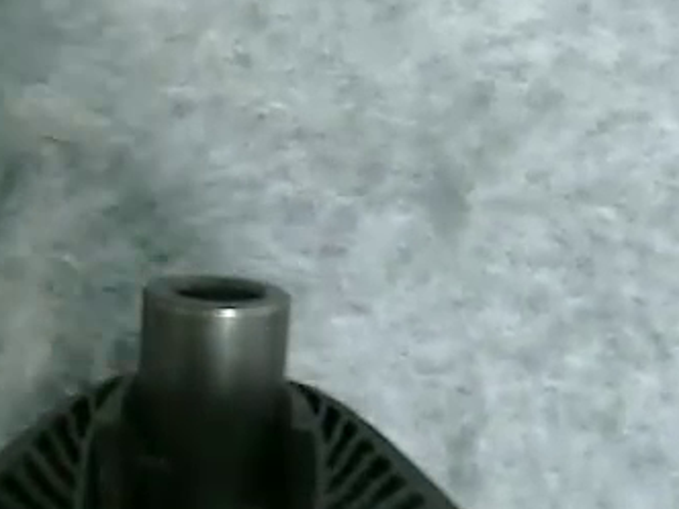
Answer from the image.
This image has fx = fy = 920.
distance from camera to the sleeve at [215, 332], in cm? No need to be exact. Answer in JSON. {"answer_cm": 11}
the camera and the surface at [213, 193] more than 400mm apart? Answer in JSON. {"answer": false}
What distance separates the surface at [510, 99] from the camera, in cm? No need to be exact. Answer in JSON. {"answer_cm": 17}
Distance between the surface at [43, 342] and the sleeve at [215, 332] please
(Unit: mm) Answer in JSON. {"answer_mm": 53}
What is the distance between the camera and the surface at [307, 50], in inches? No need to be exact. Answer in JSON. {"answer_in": 7}
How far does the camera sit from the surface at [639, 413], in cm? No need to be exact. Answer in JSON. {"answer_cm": 16}
